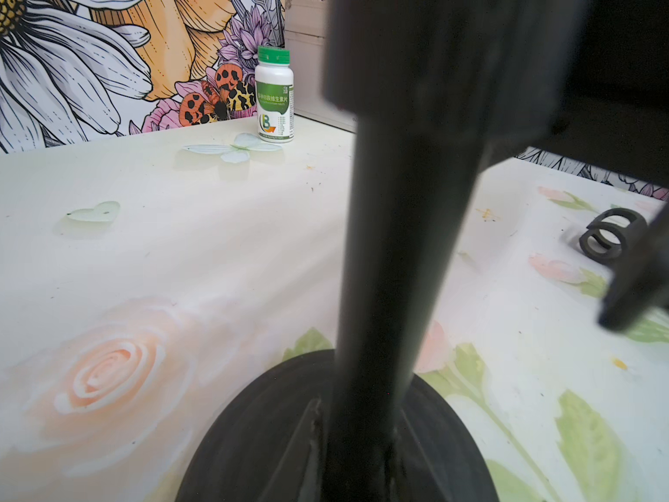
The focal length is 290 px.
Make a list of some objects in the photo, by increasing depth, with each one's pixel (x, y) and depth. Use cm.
white bottle green cap: [275, 55], 37.0 cm
white box: [305, 21], 47.1 cm

